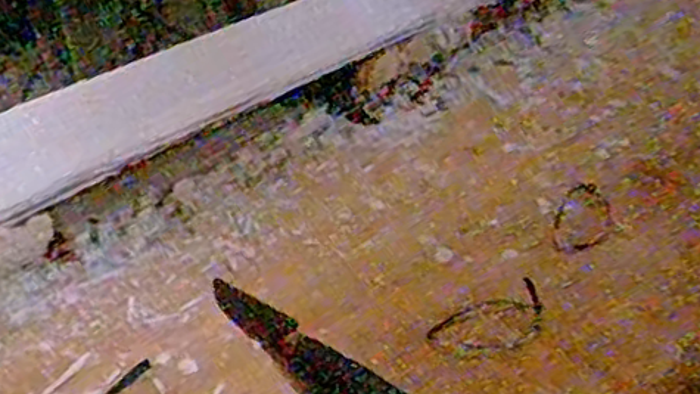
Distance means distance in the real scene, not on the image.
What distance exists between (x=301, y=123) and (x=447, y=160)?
14.5 centimetres

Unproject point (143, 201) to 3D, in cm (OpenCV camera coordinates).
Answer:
(-17.3, 0.4, 71.5)

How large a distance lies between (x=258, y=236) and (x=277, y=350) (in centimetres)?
14.5

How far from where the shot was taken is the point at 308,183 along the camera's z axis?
0.78m

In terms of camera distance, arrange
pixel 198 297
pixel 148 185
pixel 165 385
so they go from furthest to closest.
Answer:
1. pixel 148 185
2. pixel 198 297
3. pixel 165 385

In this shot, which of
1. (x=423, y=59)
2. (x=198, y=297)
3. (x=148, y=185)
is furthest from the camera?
(x=423, y=59)

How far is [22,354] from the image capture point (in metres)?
0.58

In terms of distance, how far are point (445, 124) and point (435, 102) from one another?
4.2 cm

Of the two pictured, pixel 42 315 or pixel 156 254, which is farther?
pixel 156 254

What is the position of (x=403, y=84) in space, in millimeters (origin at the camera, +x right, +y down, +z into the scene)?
(55, -117, 901)

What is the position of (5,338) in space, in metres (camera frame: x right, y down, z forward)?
(-0.241, 0.099, 0.588)

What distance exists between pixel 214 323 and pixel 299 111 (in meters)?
0.29

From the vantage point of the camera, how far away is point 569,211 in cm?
73.8

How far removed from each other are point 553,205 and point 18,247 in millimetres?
446

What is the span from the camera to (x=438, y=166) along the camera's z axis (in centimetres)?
81.0

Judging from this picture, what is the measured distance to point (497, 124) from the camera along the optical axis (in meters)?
0.86

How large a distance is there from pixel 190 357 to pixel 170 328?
0.118ft

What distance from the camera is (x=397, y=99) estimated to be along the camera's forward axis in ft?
2.93

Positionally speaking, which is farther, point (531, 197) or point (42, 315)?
point (531, 197)

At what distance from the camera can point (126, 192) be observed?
718 mm

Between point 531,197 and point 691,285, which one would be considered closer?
point 691,285

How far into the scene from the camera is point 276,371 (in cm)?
56.8

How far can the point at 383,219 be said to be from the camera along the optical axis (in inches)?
29.43
